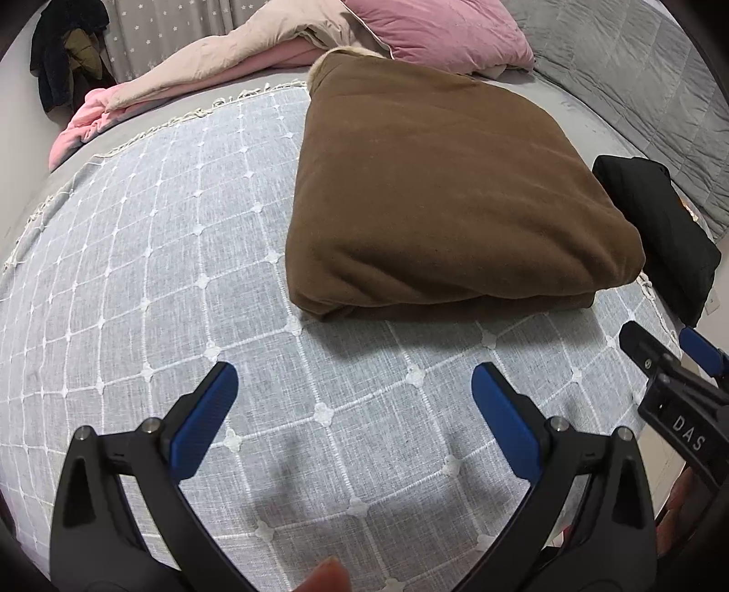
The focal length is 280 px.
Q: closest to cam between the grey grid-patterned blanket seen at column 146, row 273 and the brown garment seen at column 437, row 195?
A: It's the brown garment.
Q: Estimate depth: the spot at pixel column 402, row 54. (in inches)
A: The depth is 19.4 in.
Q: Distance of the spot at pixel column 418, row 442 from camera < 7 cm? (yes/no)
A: No.
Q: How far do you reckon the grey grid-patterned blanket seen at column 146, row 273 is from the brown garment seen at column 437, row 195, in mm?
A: It's about 284 mm.
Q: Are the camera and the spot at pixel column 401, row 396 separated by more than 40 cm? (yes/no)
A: No.
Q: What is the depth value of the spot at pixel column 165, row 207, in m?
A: 0.287 m, roughly.
